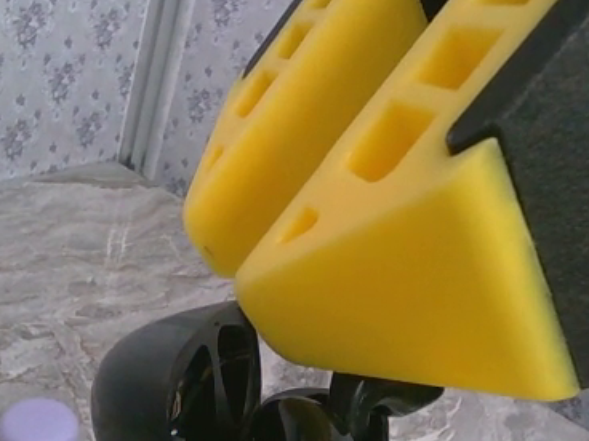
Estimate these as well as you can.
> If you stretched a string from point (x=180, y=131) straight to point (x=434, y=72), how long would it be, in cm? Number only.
83.9
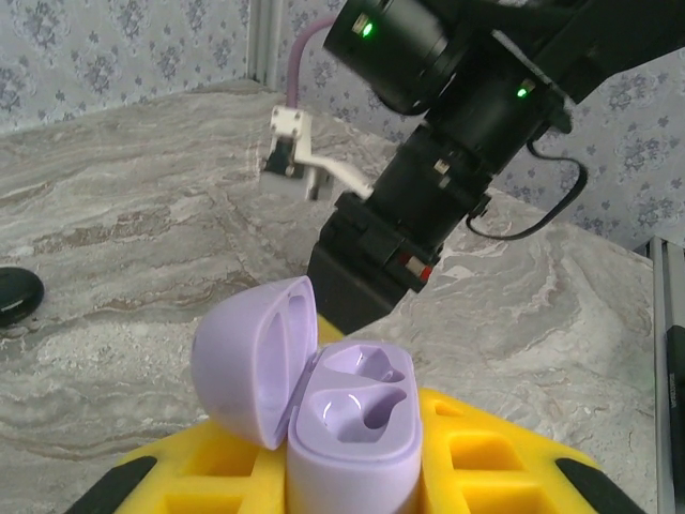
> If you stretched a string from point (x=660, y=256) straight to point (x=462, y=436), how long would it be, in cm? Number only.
64.3
